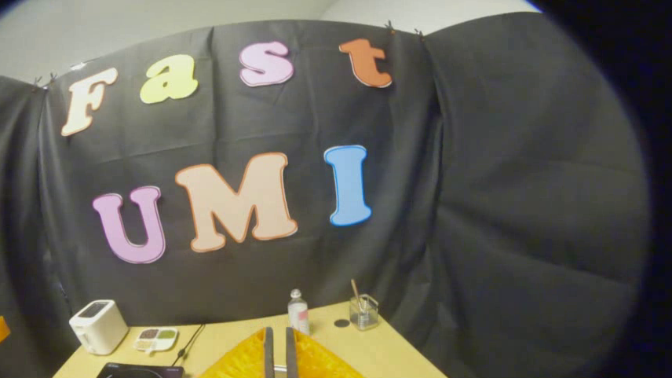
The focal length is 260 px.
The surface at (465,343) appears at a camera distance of 84 cm.
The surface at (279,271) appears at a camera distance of 83 cm.
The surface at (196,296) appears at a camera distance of 71 cm.
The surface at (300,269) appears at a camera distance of 86 cm.
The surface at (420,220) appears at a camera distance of 103 cm.
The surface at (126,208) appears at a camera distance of 62 cm.
